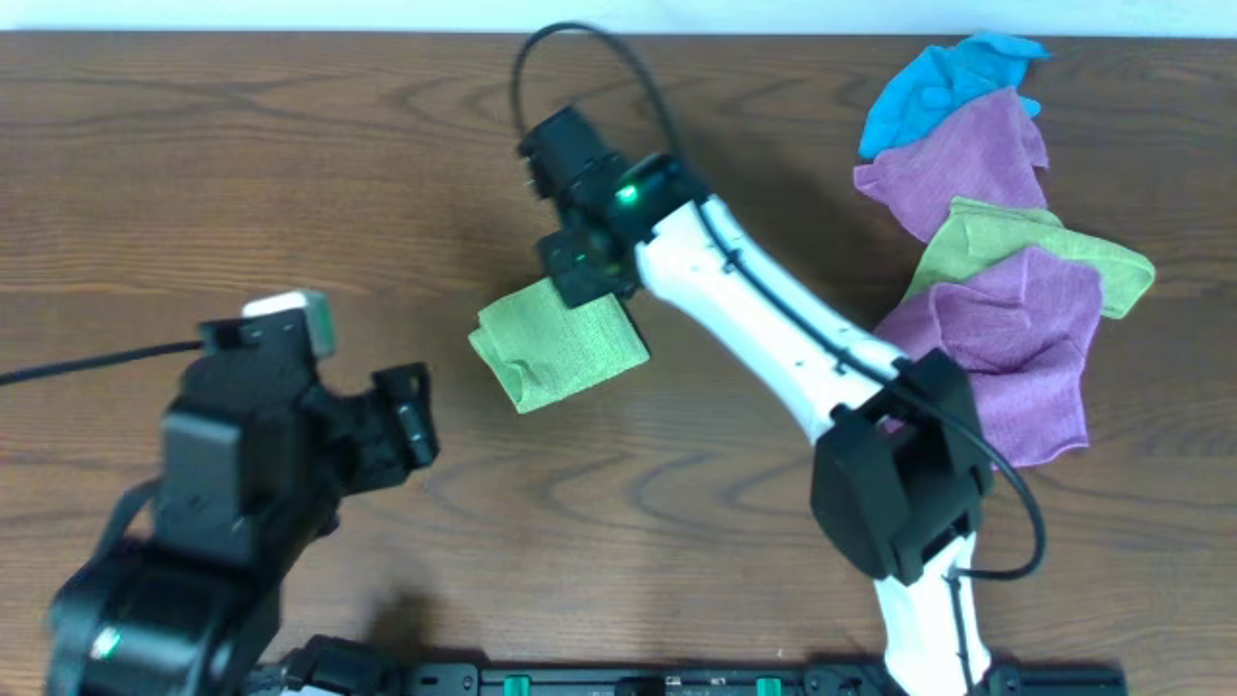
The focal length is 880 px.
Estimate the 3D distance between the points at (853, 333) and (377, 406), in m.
0.28
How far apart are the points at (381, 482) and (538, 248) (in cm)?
27.6
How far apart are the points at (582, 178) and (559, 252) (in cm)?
12.7
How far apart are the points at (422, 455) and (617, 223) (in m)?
0.19
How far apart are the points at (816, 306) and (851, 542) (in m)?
0.14
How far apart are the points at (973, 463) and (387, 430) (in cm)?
34.4
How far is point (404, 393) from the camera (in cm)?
54.4
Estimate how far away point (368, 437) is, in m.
0.53
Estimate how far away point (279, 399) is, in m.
0.41
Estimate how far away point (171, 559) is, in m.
0.42
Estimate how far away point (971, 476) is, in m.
0.52
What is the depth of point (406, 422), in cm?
54.6
